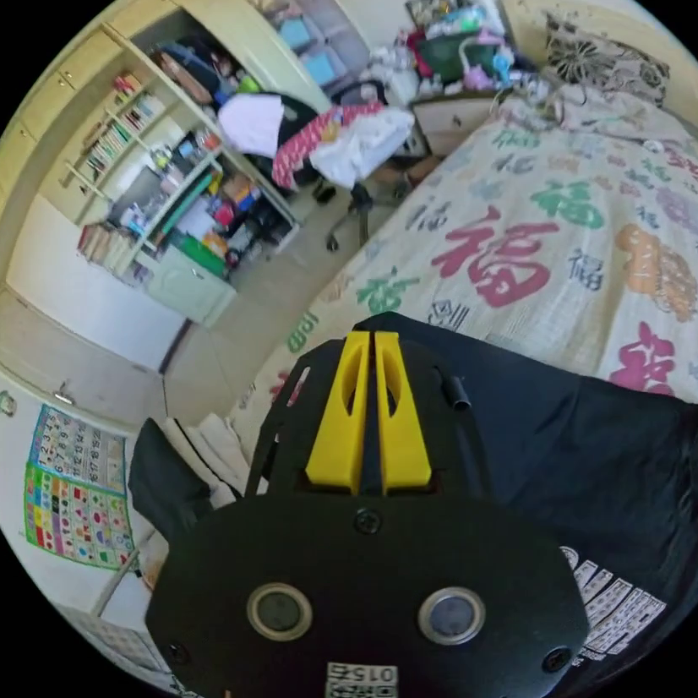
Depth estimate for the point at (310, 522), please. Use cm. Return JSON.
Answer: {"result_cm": 4.6}
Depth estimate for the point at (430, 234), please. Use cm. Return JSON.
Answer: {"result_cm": 40.1}
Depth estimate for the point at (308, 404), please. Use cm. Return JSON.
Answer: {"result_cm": 8.2}
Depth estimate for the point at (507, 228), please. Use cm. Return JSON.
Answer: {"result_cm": 31.3}
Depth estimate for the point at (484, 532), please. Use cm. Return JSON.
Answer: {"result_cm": 3.9}
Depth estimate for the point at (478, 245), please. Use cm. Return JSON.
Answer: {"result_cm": 33.2}
